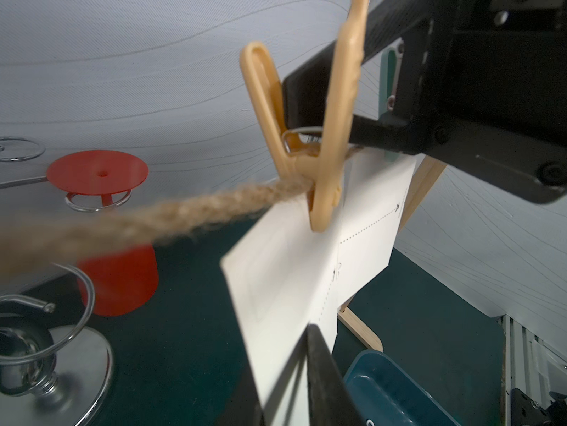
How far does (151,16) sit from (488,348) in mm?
872

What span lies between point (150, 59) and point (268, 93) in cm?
35.3

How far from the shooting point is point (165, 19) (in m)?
0.321

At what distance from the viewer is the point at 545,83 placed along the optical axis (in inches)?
3.02

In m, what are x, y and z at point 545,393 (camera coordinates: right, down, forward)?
(0.560, 0.360, 0.501)

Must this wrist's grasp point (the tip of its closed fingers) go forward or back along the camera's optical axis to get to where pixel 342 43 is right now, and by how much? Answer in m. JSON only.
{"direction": "back", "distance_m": 0.033}

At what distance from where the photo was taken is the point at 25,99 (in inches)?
10.44

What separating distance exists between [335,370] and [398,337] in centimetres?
53.9

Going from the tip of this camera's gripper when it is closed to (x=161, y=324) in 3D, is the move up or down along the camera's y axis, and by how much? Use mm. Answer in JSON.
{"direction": "down", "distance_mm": 132}

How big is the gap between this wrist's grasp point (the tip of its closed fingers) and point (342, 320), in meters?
0.453

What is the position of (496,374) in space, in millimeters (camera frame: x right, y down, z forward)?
(460, 324, 507)

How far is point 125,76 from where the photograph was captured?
12.85 inches

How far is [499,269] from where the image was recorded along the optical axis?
0.608 metres

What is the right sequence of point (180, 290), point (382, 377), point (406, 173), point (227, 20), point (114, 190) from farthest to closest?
point (180, 290) > point (382, 377) > point (227, 20) > point (114, 190) > point (406, 173)

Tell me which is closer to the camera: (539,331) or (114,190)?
(114,190)

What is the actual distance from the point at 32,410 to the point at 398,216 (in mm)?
467

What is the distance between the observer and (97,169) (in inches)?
8.16

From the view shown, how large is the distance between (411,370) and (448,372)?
0.288ft

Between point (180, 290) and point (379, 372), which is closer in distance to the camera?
point (379, 372)

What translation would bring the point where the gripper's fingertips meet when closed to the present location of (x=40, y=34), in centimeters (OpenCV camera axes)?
(-25.1, -21.9, 14.8)

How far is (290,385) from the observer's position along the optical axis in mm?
82

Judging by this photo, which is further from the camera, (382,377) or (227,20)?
(382,377)

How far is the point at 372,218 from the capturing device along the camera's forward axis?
0.501 feet

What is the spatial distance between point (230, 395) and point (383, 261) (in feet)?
1.092

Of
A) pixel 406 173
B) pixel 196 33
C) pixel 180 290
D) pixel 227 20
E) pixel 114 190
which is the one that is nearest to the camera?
pixel 406 173

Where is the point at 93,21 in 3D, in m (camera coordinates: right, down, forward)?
(-0.215, -0.203, 0.269)

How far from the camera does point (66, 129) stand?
0.310 m
